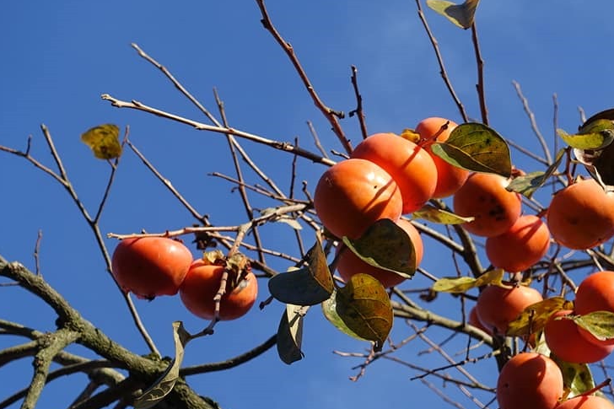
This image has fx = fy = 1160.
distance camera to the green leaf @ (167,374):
106.9 centimetres.
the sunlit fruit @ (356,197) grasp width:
7.2 centimetres.
